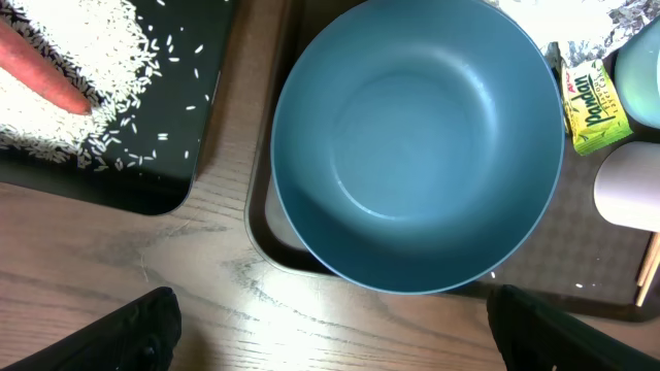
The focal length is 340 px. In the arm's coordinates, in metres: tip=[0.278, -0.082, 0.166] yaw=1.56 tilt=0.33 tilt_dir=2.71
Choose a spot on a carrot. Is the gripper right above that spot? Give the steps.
Carrot: pixel (24, 62)
Going straight down, the gripper lands at: (302, 202)
Gap right in the picture: about -0.174 m
Gap up in the picture: about 0.090 m
Picture right, in the arm's axes = (cos(yaw), sin(yaw)) = (cos(1.56), sin(1.56)) = (0.011, 1.000)
Picture up, in the arm's axes = (-sin(yaw), cos(yaw)) = (-1.000, 0.011)
Move = gap right * picture right + gap up * picture up = -0.174 * (0.011, 1.000) + 0.090 * (-1.000, 0.011) = (-0.092, -0.173) m
Target = tip + move = (0.278, -0.082) + (-0.092, -0.173) = (0.186, -0.255) m
Length of the move = sqrt((-0.092)^2 + (-0.173)^2) = 0.196 m
Lined up (within 0.02 m)? 0.196 >= 0.02, so no
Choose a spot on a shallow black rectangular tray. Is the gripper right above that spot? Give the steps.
Shallow black rectangular tray: pixel (145, 190)
Going straight down, the gripper lands at: (302, 202)
Gap right in the picture: about -0.115 m
Gap up in the picture: about 0.005 m
Picture right, in the arm's axes = (cos(yaw), sin(yaw)) = (cos(1.56), sin(1.56)) = (0.011, 1.000)
Picture up, in the arm's axes = (-sin(yaw), cos(yaw)) = (-1.000, 0.011)
Move = gap right * picture right + gap up * picture up = -0.115 * (0.011, 1.000) + 0.005 * (-1.000, 0.011) = (-0.006, -0.115) m
Target = tip + move = (0.278, -0.082) + (-0.006, -0.115) = (0.272, -0.197) m
Length of the move = sqrt((-0.006)^2 + (-0.115)^2) = 0.115 m
Lined up (within 0.02 m)? 0.115 >= 0.02, so no
